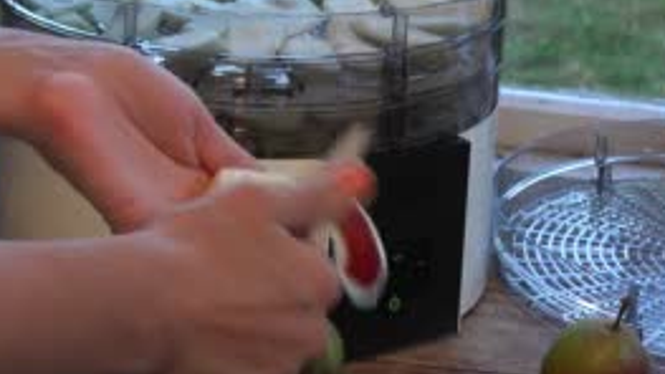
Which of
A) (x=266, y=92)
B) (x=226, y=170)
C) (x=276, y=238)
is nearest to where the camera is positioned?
(x=276, y=238)

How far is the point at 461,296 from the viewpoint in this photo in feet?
5.05

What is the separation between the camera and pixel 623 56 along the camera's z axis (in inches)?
75.2

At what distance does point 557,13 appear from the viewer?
191 cm

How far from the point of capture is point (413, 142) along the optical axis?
1448mm

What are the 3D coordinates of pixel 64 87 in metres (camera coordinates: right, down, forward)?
(-0.14, -0.05, 1.08)

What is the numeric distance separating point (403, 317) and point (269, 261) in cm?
58

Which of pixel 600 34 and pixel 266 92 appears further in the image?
pixel 600 34

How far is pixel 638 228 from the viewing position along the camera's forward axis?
165cm

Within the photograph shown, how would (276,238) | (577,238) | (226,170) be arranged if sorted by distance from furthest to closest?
(577,238)
(226,170)
(276,238)

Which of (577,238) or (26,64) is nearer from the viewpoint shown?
(26,64)

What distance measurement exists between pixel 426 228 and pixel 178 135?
36 centimetres

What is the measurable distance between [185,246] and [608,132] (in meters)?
0.89

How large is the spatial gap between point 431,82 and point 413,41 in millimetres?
34

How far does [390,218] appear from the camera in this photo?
4.72 feet

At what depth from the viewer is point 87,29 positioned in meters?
1.44

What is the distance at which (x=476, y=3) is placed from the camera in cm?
150

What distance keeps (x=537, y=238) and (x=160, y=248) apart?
80cm

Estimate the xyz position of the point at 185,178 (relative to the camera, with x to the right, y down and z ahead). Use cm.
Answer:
(-8, 0, 114)

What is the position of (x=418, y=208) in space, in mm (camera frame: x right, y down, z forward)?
(62, 15, 1451)

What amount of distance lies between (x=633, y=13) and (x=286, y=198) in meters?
1.02

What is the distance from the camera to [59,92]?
1.07 meters

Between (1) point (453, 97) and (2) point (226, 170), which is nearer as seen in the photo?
(2) point (226, 170)
